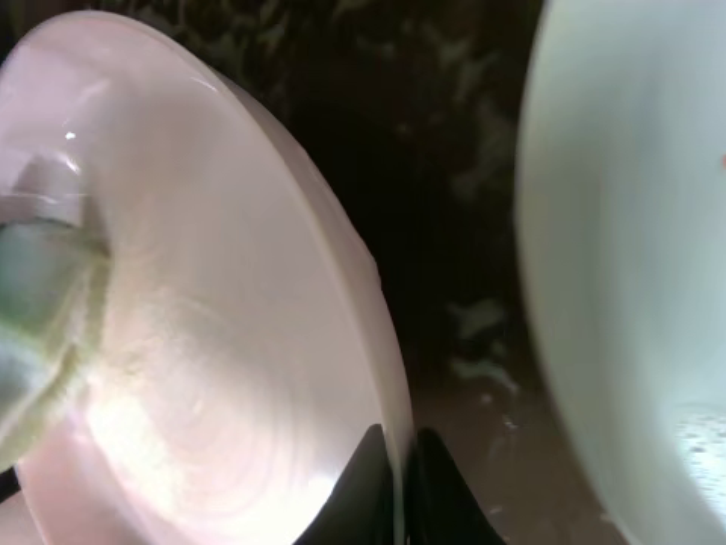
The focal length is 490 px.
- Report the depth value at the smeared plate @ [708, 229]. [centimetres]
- 8.2 cm
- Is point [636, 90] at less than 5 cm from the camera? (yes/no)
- no
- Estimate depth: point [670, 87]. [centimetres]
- 8.0 cm
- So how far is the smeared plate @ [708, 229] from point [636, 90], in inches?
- 1.1 in
